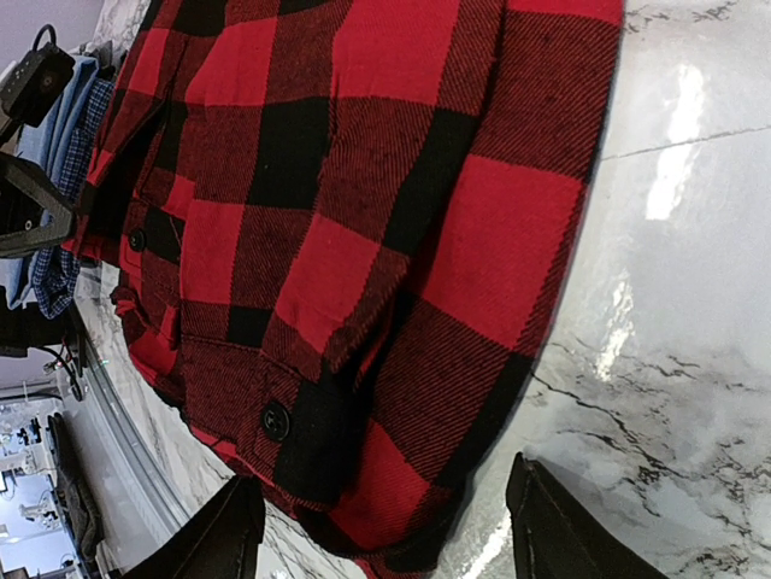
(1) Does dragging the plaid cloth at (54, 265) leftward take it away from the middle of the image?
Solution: yes
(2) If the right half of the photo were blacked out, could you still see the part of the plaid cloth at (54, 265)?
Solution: yes
